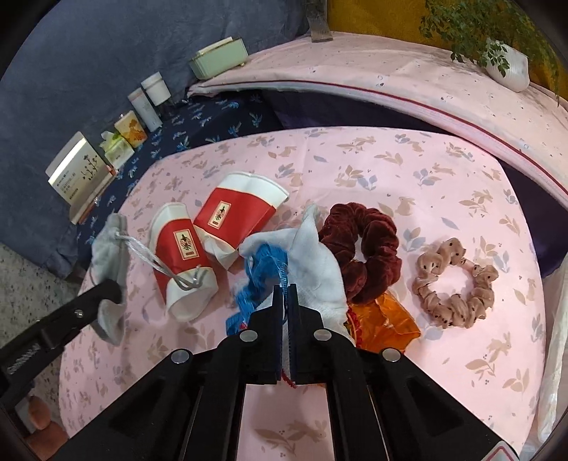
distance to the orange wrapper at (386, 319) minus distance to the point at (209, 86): -0.439m.
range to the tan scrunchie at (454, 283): 0.137m.
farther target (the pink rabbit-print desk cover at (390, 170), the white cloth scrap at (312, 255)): The pink rabbit-print desk cover.
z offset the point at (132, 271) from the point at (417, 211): 0.068m.
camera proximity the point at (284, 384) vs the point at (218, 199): The point at (284, 384).
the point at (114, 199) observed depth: 0.445m.
